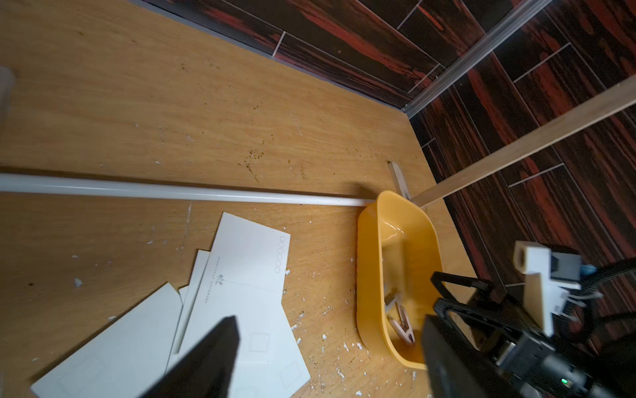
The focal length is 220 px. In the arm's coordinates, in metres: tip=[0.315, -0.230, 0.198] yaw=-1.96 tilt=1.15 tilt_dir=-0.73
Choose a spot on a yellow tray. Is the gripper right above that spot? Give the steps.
Yellow tray: at (398, 247)
Going straight down, the gripper lands at: (214, 342)
Gap right in the picture ≈ 0.303 m
Gap up in the picture ≈ 0.158 m
Picture right, in the arm's axes = (cos(yaw), sin(yaw)) = (cos(-1.96), sin(-1.96)) = (-0.379, -0.925)
Picture up, in the arm's axes = (-sin(yaw), cos(yaw)) = (0.925, -0.379)
Move = gap right × picture right + gap up × picture up = 0.303 × (-0.379, -0.925) + 0.158 × (0.925, -0.379) = (0.031, -0.340) m
Target = tip + move = (0.315, -0.230) + (0.031, -0.340) = (0.346, -0.570) m
Length of the move = √(0.031² + (-0.340)²) = 0.341 m
Lined up (within 0.02 m)? 0.341 ≥ 0.02, so no
